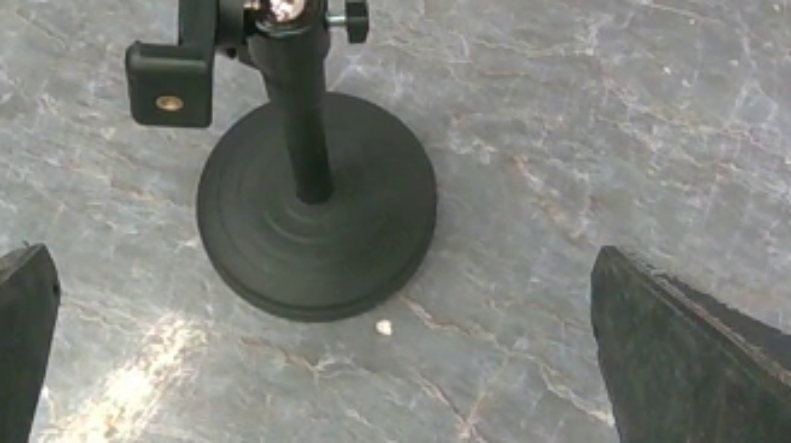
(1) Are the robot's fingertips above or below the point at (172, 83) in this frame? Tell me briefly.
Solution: In the frame, the robot's fingertips are below the point at (172, 83).
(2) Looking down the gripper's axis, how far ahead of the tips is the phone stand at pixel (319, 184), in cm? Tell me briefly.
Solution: 17.2 cm along the approach axis.
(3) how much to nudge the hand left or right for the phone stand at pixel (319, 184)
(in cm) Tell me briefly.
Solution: Roughly 0.3 cm left for the phone stand at pixel (319, 184).
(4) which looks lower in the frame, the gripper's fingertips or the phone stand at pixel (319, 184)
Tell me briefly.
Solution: In the frame, the gripper's fingertips appear lower than the phone stand at pixel (319, 184).
